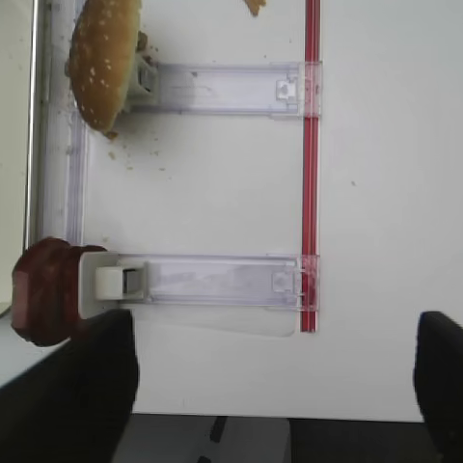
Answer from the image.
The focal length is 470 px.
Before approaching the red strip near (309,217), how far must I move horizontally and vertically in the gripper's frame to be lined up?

right: 0.9 in, down: 1.8 in

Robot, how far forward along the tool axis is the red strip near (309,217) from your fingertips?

8.0 in

